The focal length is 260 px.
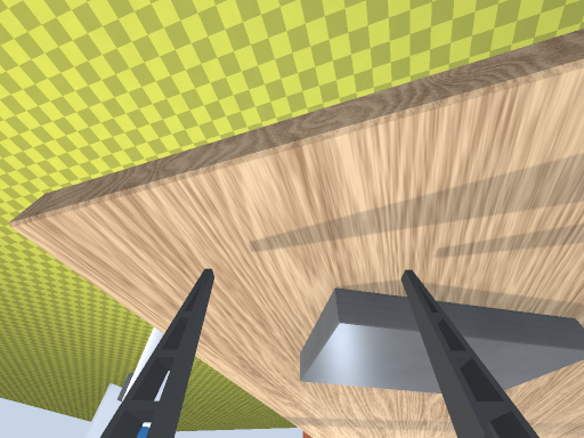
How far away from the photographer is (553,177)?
0.348 ft

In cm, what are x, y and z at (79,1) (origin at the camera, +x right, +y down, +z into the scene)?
(-49.3, -50.4, 59.2)

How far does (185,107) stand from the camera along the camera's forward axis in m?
0.747

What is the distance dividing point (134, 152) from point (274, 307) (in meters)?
0.885

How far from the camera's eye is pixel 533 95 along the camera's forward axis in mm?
85

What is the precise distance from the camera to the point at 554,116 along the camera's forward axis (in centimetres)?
9.0

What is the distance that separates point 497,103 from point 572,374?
334 mm

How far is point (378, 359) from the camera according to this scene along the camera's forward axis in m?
0.182

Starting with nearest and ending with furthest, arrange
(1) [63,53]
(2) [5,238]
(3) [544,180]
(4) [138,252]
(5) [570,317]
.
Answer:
(3) [544,180] < (4) [138,252] < (5) [570,317] < (1) [63,53] < (2) [5,238]

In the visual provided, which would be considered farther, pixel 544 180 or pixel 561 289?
pixel 561 289

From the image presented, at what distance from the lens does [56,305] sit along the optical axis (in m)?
1.542

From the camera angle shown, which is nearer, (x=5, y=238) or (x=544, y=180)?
(x=544, y=180)

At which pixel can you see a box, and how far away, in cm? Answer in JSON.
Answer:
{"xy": [397, 354], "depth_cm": 17.4}

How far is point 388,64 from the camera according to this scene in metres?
0.661

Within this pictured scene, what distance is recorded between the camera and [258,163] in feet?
0.345

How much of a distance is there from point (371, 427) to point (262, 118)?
0.771m

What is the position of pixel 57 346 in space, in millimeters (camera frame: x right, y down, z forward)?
(-1806, 980, 1968)

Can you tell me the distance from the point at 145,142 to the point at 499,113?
36.85 inches
